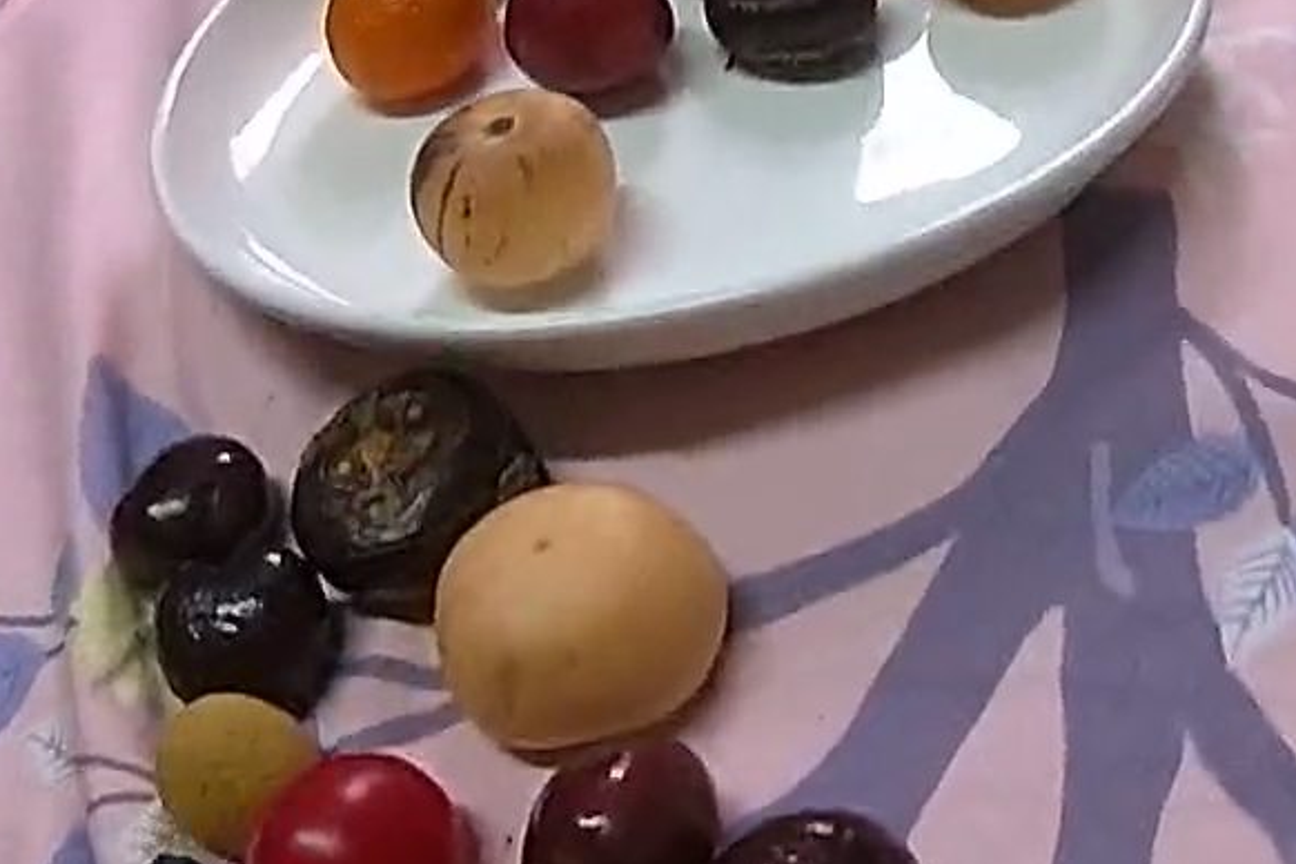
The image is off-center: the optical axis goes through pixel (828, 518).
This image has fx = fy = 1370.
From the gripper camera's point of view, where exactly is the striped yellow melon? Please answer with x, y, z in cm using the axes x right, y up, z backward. [-5.7, 5.6, -25.4]
